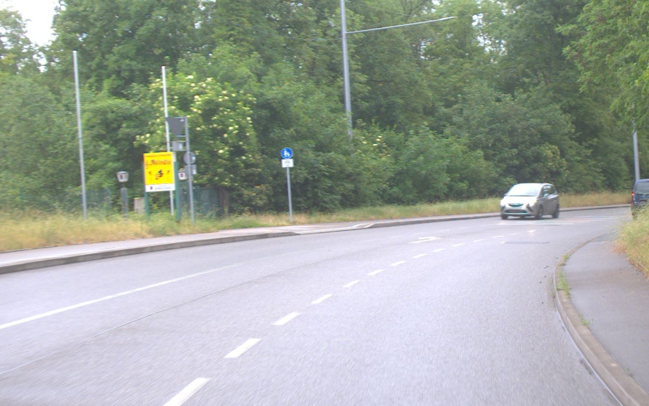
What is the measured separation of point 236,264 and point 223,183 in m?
27.6

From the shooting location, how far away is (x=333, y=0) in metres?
78.2

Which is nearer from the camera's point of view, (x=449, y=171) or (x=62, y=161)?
(x=62, y=161)

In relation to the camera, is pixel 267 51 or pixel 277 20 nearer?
pixel 267 51

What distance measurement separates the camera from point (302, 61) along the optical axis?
6597cm

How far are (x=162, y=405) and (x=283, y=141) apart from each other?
1830 inches

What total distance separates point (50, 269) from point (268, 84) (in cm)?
3374

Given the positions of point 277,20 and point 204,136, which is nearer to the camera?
point 204,136

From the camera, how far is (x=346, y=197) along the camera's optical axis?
60301 millimetres

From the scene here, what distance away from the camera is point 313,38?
6942 centimetres

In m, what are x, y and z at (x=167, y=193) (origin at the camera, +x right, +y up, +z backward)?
(-6.14, 0.38, -54.46)

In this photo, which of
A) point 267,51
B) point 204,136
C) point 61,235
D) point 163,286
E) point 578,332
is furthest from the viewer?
point 267,51

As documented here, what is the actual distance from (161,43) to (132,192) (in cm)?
1444

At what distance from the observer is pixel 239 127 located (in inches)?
2094

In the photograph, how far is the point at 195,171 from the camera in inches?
1995

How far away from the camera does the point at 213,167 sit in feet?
176

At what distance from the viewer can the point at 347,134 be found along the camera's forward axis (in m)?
60.9

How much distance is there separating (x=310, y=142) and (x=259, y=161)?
4314 mm

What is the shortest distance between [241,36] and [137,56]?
263 inches

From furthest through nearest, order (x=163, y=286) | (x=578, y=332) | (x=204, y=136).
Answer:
1. (x=204, y=136)
2. (x=163, y=286)
3. (x=578, y=332)

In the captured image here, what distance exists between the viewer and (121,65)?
227ft

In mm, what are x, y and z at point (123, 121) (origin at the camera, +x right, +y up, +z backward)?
(-7931, 3176, -54930)

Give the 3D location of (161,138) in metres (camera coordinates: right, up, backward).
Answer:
(-6.26, 2.45, -53.28)
